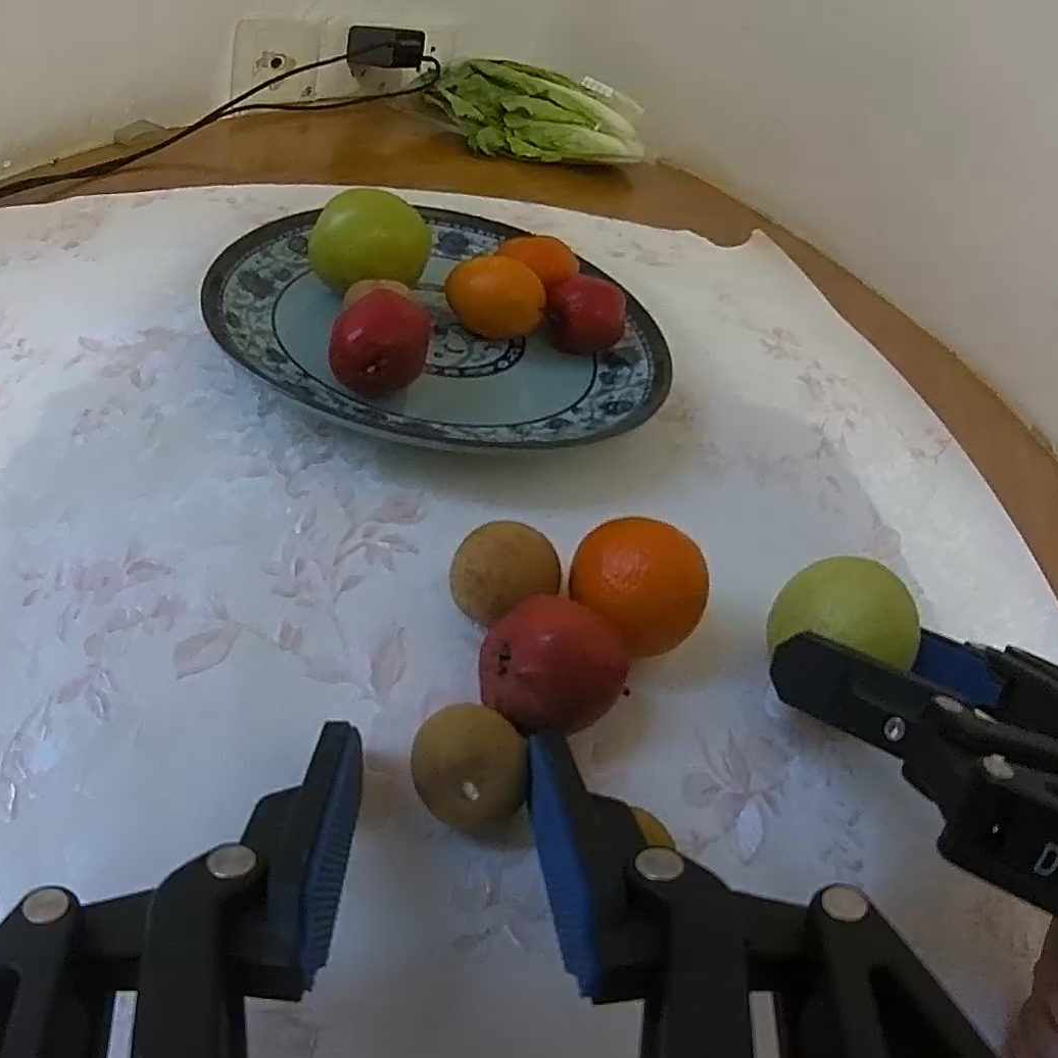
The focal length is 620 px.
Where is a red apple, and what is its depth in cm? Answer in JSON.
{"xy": [381, 339], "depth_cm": 16.9}
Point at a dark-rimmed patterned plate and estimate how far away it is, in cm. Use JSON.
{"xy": [483, 394], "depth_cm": 20.1}
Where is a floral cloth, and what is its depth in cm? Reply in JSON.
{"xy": [35, 592], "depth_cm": 13.2}
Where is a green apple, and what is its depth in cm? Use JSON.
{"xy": [370, 233], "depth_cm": 19.5}
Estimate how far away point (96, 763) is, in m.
0.114
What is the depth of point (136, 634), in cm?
13.3
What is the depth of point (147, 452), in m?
0.165
